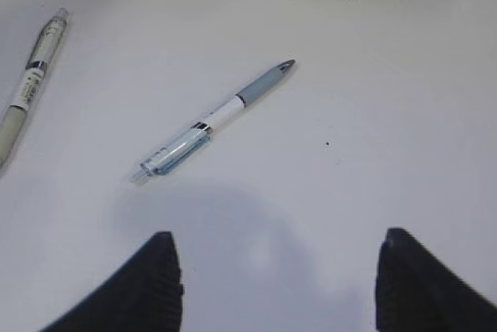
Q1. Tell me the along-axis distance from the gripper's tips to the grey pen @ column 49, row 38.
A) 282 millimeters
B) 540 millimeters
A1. A) 282 millimeters

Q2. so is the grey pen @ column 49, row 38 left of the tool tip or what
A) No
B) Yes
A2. B) Yes

